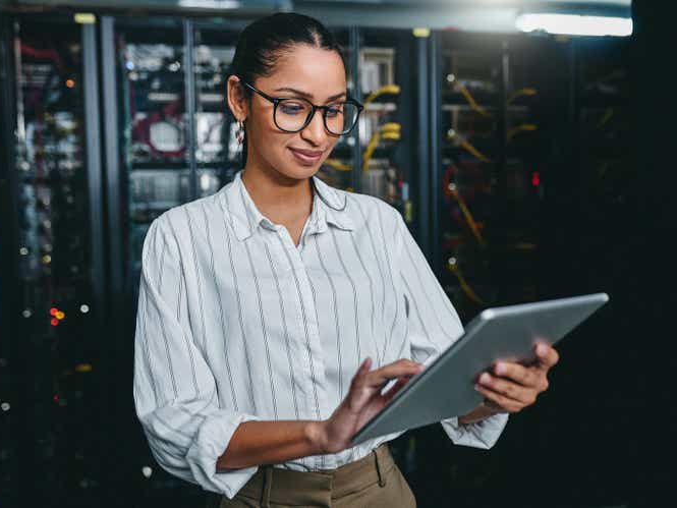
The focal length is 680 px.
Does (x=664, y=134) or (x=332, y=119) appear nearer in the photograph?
(x=332, y=119)

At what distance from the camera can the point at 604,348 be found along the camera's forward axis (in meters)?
2.64

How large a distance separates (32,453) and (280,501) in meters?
1.78

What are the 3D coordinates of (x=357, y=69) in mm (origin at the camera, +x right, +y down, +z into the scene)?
(72, -680, 2505)

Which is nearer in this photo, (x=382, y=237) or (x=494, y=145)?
(x=382, y=237)

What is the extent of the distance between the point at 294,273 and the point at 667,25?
0.74 metres

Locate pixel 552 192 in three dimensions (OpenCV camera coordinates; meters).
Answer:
(0.87, -0.25, 2.76)

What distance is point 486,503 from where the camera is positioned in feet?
8.61

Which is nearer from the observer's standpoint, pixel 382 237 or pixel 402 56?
pixel 382 237

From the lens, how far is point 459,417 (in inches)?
39.6

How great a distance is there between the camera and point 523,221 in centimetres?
279

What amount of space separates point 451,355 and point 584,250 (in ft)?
7.43

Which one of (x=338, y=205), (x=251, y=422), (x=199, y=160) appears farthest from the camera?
(x=199, y=160)

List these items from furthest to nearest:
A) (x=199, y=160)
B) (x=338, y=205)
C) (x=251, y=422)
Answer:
(x=199, y=160) > (x=338, y=205) > (x=251, y=422)

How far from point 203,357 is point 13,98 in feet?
5.90

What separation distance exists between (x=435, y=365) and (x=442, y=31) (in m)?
2.24

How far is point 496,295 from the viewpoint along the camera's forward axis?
2760 mm

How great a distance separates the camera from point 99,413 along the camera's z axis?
2.43 m

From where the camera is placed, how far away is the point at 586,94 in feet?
9.20

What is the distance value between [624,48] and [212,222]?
2354 mm

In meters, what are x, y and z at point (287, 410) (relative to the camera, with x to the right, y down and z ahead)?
(-0.07, 0.21, 0.91)

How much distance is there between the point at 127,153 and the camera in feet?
7.98

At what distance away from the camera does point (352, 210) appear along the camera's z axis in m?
1.06
